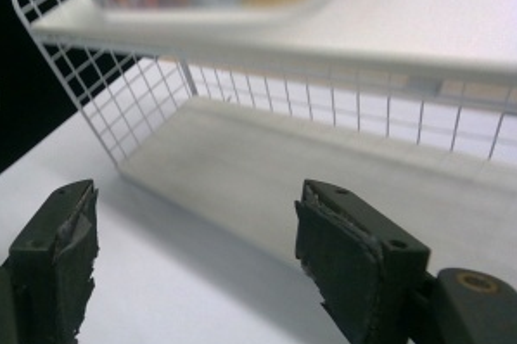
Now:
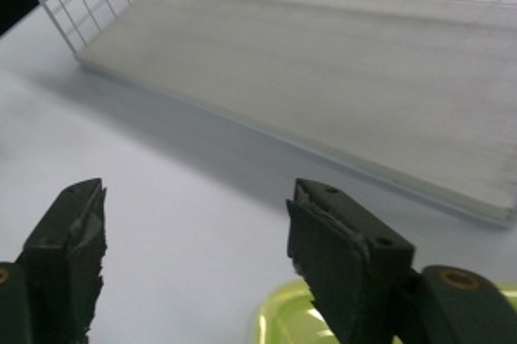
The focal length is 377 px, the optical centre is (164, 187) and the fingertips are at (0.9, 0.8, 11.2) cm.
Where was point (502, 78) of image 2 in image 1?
[496, 238]
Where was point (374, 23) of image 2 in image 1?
[383, 167]
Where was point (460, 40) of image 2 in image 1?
[459, 194]
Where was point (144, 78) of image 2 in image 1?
[179, 199]
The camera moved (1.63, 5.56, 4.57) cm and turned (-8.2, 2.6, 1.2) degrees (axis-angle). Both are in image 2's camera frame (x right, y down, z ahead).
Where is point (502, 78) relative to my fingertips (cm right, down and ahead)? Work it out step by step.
In image 1: (496, 238)
Lens distortion: small
With the camera's turn undone = (496, 238) rotated by (8.2, -2.6, -1.2) degrees = (465, 176)
Disparity in y = 176 - 78 = 98 px
Pixels from centre = 176 - 187 = -11 px
Depth = (focal length · move down - pixels from centre · move ahead) / disparity = (377 · 5.56 - (-11) · 4.57) / 98 = (2096.12 - (-50.27)) / 98 = 2146.39 / 98 = 21.9 cm
Right of the camera ≈ 19.8 cm
Down from the camera ≈ -6.4 cm
Offset = (right, down, depth) - fingertips = (19.8, -6.4, 21.9) - (0.9, 0.8, 11.2) = (18.9, -7.2, 10.7) cm
Between the fingers? no
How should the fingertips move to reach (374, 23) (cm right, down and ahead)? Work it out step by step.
In image 1: (383, 167)
Lens distortion: small
With the camera's turn undone = (383, 167) rotated by (8.2, -2.6, -1.2) degrees = (363, 109)
Disparity in y = 109 - 23 = 86 px
Pixels from centre = 109 - 187 = -78 px
Depth = (focal length · move down - pixels from centre · move ahead) / disparity = (377 · 5.56 - (-78) · 4.57) / 86 = (2096.12 - (-356.46)) / 86 = 2452.58 / 86 = 28.5 cm
Right of the camera ≈ 16.0 cm
Down from the camera ≈ -12.6 cm
Offset = (right, down, depth) - fingertips = (16.0, -12.6, 28.5) - (0.9, 0.8, 11.2) = (15.1, -13.4, 17.3) cm
Between the fingers? no
